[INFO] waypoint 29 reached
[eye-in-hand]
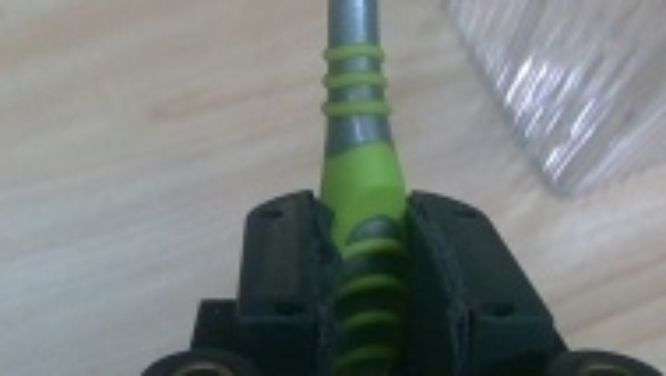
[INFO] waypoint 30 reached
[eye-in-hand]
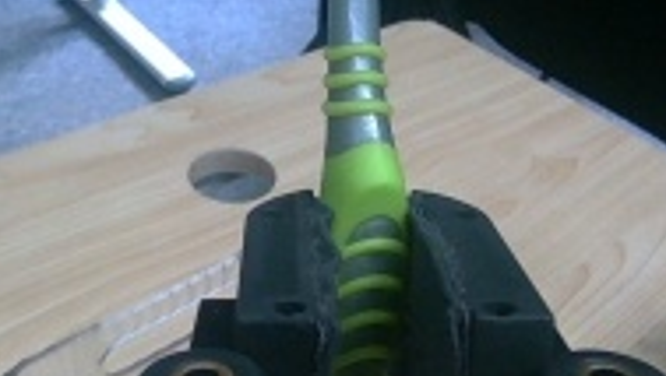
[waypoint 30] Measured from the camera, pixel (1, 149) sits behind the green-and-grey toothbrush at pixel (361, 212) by 123.8cm.
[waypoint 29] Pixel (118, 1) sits 24.9cm from the camera.
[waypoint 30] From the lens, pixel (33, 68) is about 155.3cm away.
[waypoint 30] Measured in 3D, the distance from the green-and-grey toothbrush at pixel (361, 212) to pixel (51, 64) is 160.7cm.
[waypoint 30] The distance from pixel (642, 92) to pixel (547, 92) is 86.3cm.
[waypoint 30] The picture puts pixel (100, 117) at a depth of 145.0cm.
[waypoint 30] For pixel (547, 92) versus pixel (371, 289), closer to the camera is pixel (371, 289).
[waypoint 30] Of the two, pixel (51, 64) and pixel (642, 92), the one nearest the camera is pixel (642, 92).
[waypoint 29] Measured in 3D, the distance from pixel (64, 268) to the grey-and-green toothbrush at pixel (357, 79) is 13.3cm.
